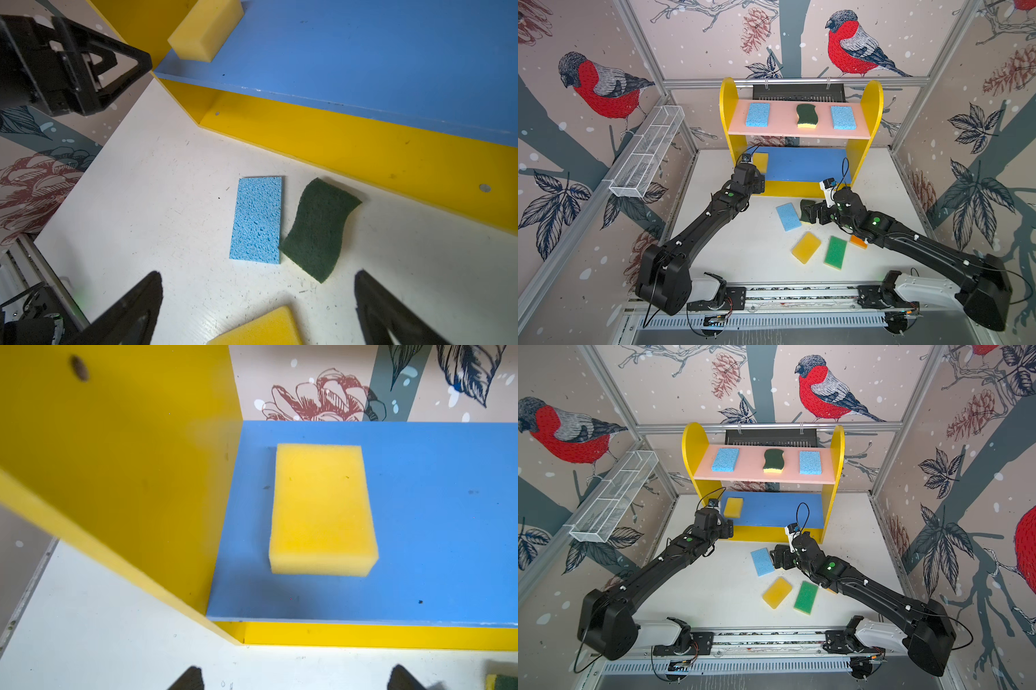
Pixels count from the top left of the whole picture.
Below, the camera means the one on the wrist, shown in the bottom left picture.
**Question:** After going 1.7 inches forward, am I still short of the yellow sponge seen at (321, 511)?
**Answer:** yes

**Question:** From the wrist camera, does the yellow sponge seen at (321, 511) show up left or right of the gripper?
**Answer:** right

